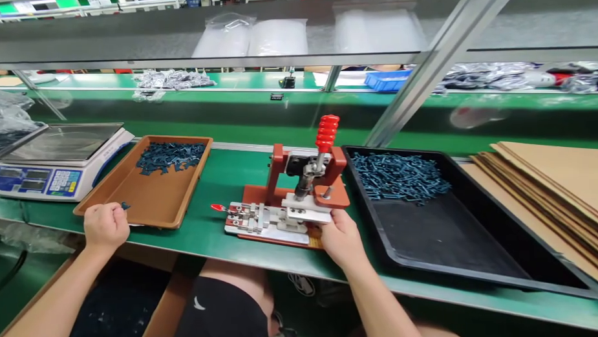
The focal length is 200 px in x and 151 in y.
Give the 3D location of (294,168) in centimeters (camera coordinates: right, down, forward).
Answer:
(-0.9, -0.1, 36.8)

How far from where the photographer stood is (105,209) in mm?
315

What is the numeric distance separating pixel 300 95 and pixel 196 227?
3.628ft

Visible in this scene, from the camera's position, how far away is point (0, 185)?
0.315m

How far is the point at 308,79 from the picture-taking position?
1406mm

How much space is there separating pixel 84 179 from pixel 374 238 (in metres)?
0.683

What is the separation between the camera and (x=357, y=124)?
1.622 metres

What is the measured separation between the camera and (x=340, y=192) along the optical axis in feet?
1.388

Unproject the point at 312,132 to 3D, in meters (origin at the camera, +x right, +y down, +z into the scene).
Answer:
(0.092, -0.339, 1.540)

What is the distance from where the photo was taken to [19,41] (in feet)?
1.051

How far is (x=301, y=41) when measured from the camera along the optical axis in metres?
0.456

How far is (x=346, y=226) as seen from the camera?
429 millimetres

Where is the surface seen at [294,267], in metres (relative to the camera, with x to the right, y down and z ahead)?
(-0.016, 0.244, 0.449)

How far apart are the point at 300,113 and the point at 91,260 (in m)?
1.372

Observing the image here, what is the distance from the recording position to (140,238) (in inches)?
15.60
